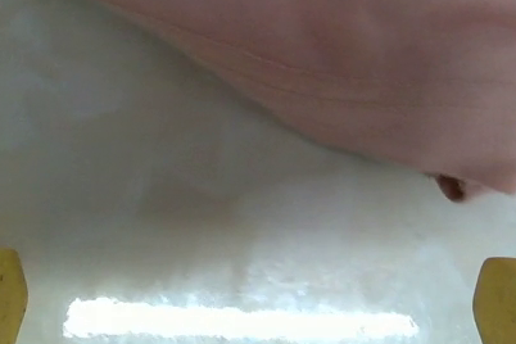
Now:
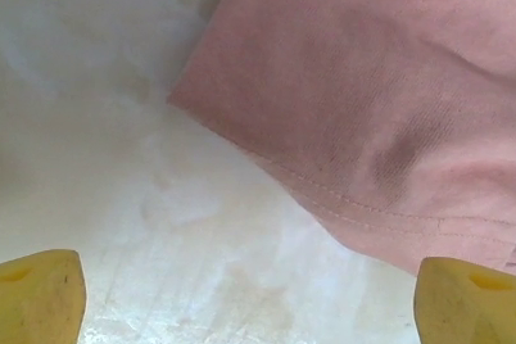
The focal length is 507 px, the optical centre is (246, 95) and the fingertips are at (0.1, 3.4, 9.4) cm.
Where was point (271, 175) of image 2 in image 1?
[192, 50]
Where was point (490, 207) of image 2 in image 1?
[511, 65]
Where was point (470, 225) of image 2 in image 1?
[481, 92]
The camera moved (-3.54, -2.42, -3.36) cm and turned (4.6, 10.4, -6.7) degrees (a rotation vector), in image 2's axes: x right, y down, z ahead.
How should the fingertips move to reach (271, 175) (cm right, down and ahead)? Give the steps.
Match in image 1: (192, 50)
Lens distortion: small
Without the rotation = (192, 50) rotated by (-4.6, -10.4, 6.7) degrees = (100, 78)
Disparity in x = 100 - 271 = -171 px
Pixels from centre = 100 - 246 = -146 px
Depth = (focal length * move right - pixels from centre * move ahead) / disparity = (507 * (-3.54) - (-146) * (-3.36)) / (-171) = (-1794.78 - 490.56) / (-171) = -2285.34 / (-171) = 13.4 cm
Right of the camera = (x - centre x) * depth / focal length = (271 - 246) * 13.4 / 507 = 0.7 cm
Down from the camera = (y - centre y) * depth / focal length = (175 - 95) * 13.4 / 507 = 2.1 cm
From the fingertips = (right, down, depth) - fingertips = (0.7, 2.1, 13.4) - (0.1, 3.4, 9.4) = (0.6, -1.3, 4.0) cm
Between the fingers? no
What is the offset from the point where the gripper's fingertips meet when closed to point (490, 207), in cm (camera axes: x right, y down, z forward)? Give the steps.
Match in image 1: (511, 65)
Lens distortion: small
Without the rotation = (511, 65) rotated by (-4.6, -10.4, 6.7) degrees = (402, 130)
Disparity in x = 402 - 490 = -88 px
Pixels from centre = 402 - 246 = 156 px
Depth = (focal length * move right - pixels from centre * move ahead) / disparity = (507 * (-3.54) - 156 * (-3.36)) / (-88) = (-1794.78 - (-524.16)) / (-88) = -1270.62 / (-88) = 14.4 cm
Right of the camera = (x - centre x) * depth / focal length = (490 - 246) * 14.4 / 507 = 6.9 cm
Down from the camera = (y - centre y) * depth / focal length = (207 - 95) * 14.4 / 507 = 3.2 cm
From the fingertips = (right, down, depth) - fingertips = (6.9, 3.2, 14.4) - (0.1, 3.4, 9.4) = (6.8, -0.2, 5.0) cm
Between the fingers? no
